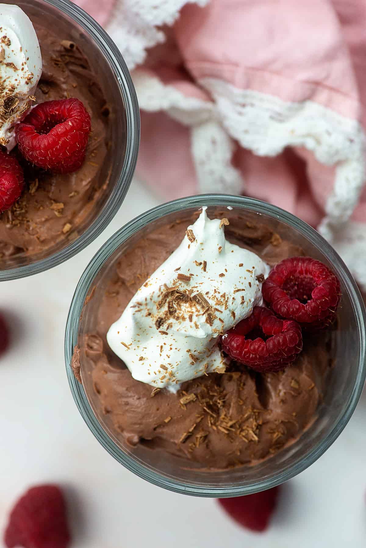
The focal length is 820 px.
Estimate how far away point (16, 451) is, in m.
0.268
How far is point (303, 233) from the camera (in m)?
0.231
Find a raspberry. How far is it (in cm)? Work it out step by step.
Location: (265, 346)
Edge pixels: (221, 341), (302, 341)
Size in the image = 302 - 221 = 81 px
Physical size ≈ 2.0 cm
Depth = focal length × physical size / size in the image = 820 × 2.0 / 81 = 20.2 cm
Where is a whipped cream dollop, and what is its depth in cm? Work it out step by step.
Location: (188, 308)
Edge pixels: (136, 378), (235, 245)
Size in the image = √((235 - 136)² + (378 - 245)²) = 166 px
Physical size ≈ 4.3 cm
Depth = focal length × physical size / size in the image = 820 × 4.3 / 166 = 21.2 cm
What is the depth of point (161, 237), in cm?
23.2
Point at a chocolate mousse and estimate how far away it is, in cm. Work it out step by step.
Location: (210, 397)
Edge pixels: (89, 296), (296, 439)
Size in the image = √((296 - 89)² + (439 - 296)²) = 252 px
Physical size ≈ 6.9 cm
Depth = focal length × physical size / size in the image = 820 × 6.9 / 252 = 22.5 cm
